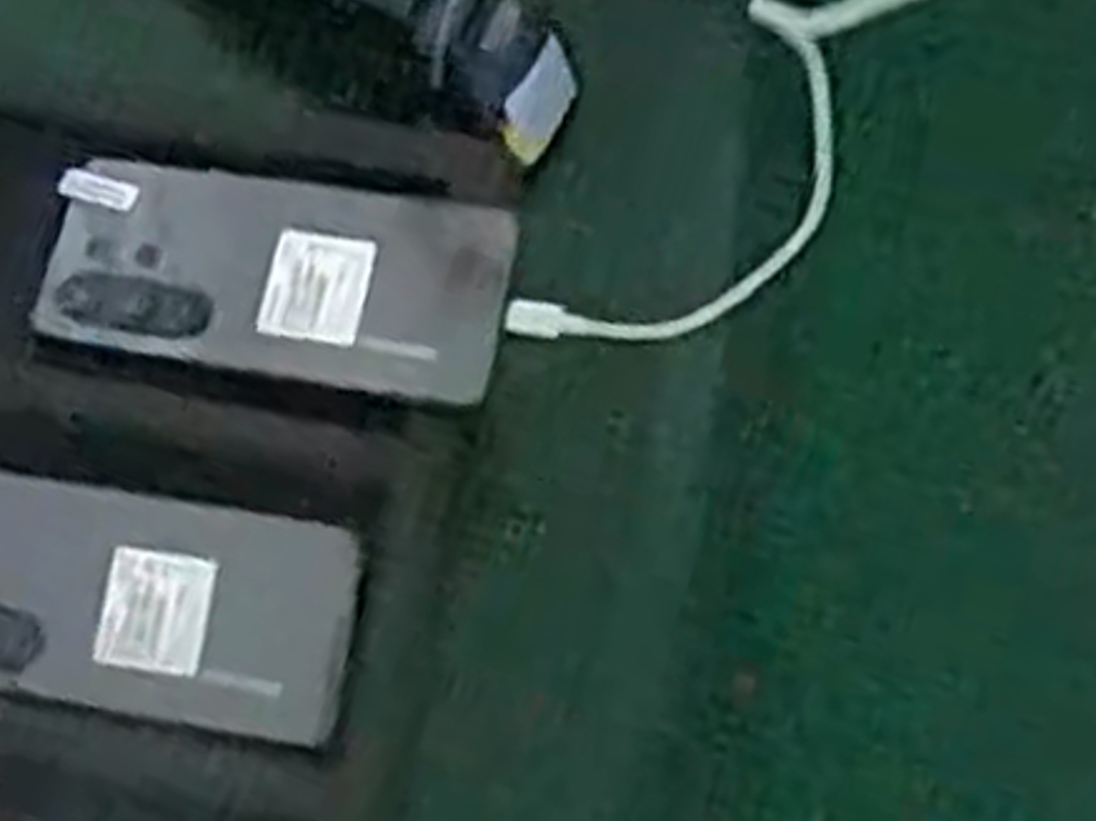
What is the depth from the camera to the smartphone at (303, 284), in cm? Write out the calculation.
Opposite edges: (52, 244), (504, 315)
Physical size across the line of sight ≈ 16.7 cm
Size in pixels = sqrt((504 - 52)^2 + (315 - 244)^2) = 458 px
Focal length ≈ 1850 px
Distance from the camera = focal length * physical size / size in pixels = 1850 * 16.7 / 458 = 67.5 cm
